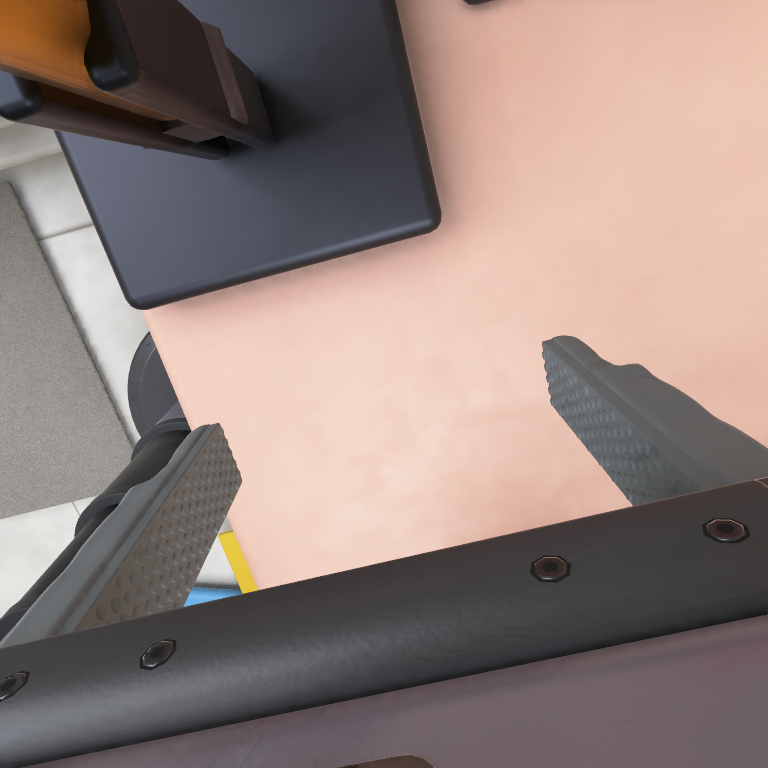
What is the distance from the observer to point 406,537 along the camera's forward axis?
0.34m

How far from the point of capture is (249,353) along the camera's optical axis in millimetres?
301

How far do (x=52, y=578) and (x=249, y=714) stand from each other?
54.1cm

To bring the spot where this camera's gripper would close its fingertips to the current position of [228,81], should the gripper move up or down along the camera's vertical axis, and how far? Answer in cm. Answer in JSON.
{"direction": "up", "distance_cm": 10.4}

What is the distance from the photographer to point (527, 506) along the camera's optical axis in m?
0.34

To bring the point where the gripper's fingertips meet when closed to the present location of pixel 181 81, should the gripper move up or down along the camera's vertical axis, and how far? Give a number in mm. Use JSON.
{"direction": "up", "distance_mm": 81}

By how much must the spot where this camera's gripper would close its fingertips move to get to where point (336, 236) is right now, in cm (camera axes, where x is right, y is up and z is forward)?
(-2.3, 7.9, 6.6)

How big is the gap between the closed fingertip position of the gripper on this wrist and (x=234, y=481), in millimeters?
57

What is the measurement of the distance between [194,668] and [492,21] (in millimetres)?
282

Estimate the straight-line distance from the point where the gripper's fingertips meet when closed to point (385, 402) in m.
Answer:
0.13

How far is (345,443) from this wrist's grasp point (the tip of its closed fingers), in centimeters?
13.9

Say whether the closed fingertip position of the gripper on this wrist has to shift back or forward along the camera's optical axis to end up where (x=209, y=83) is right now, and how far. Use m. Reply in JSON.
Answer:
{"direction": "back", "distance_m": 0.034}

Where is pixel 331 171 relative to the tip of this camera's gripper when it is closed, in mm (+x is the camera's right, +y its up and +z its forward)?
(-24, 105, 57)

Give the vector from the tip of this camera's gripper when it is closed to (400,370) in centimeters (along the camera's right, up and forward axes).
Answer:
(0.9, 1.8, 12.0)

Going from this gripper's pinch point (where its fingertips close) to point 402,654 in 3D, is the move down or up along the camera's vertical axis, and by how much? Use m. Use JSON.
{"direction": "down", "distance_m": 0.019}

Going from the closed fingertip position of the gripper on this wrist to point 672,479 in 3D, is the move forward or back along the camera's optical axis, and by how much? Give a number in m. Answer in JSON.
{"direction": "back", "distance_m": 0.086}

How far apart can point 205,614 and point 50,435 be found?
149.9cm

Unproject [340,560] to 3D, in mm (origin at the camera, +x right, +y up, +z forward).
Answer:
(-28, -113, 348)

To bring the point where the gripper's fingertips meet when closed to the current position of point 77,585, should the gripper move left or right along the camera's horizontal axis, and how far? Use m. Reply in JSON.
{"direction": "left", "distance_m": 0.062}

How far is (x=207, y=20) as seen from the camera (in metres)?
0.22
